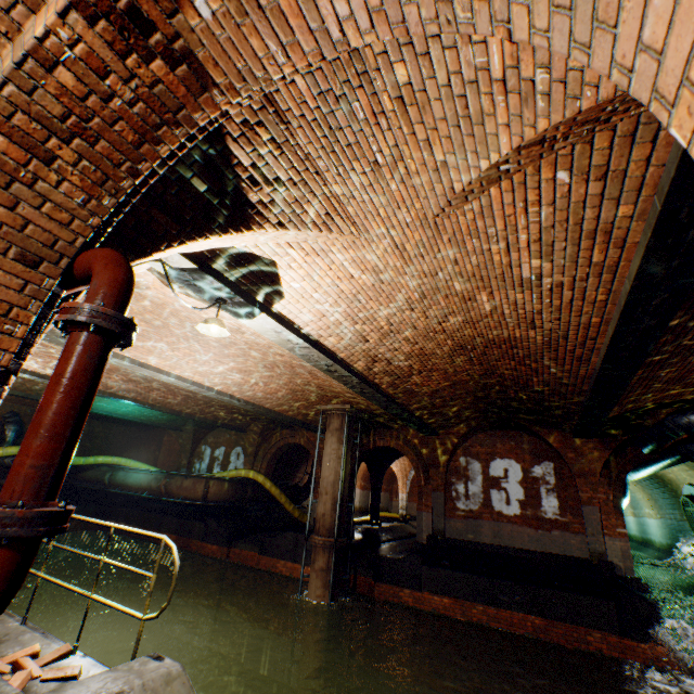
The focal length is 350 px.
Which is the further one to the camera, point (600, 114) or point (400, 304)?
point (400, 304)

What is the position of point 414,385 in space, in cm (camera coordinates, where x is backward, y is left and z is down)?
(-887, -173, 98)

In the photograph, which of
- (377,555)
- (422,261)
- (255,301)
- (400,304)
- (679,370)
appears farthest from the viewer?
(377,555)

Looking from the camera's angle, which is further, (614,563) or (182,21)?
(614,563)

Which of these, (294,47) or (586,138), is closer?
(294,47)

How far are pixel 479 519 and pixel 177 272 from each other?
1333 cm

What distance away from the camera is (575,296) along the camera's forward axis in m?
4.43

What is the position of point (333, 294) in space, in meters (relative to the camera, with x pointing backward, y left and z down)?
(-5.16, 0.20, -0.78)

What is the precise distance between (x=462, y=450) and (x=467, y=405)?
4266 millimetres

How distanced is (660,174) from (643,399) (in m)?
7.60

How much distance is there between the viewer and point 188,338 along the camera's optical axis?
7727mm

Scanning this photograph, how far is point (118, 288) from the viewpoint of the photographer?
2.04 metres

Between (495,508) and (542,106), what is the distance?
13704mm

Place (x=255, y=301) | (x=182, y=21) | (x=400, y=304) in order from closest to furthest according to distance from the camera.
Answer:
1. (x=182, y=21)
2. (x=255, y=301)
3. (x=400, y=304)

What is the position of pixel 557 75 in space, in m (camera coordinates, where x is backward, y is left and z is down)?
(-1.93, -1.18, -1.51)

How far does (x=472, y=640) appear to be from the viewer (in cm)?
996

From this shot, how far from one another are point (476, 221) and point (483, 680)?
40.2ft

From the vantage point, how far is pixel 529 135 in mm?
2373

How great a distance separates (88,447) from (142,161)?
2396 centimetres

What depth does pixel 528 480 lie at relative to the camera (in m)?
12.7

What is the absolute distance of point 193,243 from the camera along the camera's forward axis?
3447 millimetres

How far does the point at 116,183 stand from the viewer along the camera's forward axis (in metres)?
2.20

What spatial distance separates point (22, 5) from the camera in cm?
174
